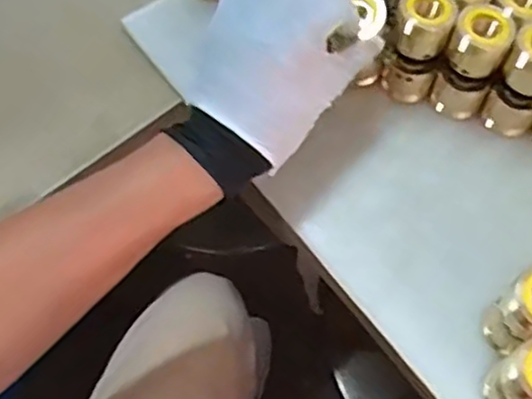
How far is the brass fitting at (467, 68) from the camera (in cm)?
49.6
